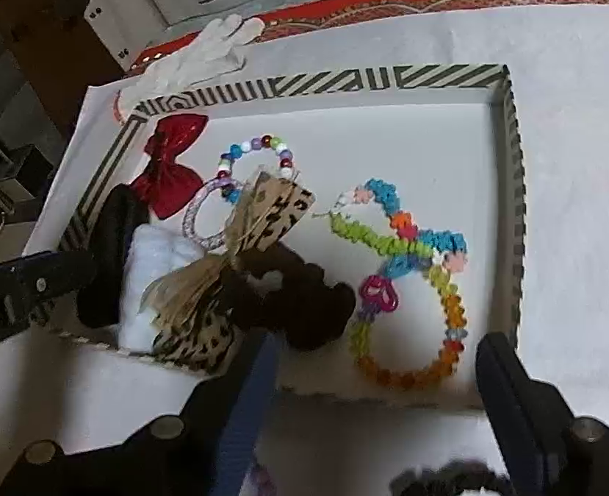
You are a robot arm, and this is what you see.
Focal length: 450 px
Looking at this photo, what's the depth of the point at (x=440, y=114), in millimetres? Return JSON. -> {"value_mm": 304}
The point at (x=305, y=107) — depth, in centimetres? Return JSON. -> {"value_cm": 35.0}
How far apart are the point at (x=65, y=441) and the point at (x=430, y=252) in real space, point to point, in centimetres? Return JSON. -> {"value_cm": 28.5}
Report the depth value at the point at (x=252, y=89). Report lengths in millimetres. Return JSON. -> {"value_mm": 349}
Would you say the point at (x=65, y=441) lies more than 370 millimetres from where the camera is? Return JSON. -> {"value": false}
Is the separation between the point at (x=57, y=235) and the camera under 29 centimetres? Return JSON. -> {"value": false}
